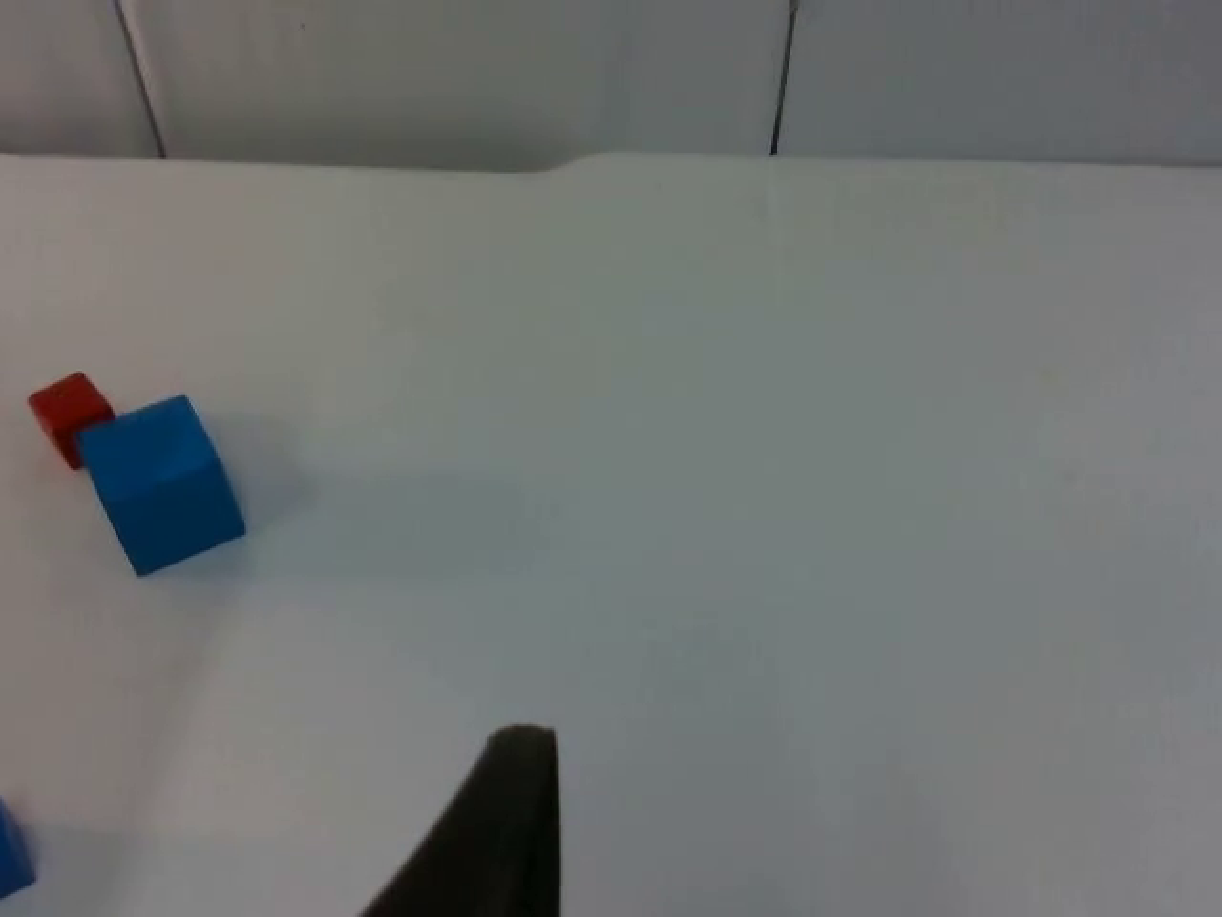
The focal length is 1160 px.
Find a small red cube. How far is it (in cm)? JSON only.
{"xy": [69, 411], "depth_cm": 54.4}
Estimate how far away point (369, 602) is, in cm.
50.7
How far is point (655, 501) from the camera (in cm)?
54.9
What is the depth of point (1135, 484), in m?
0.561
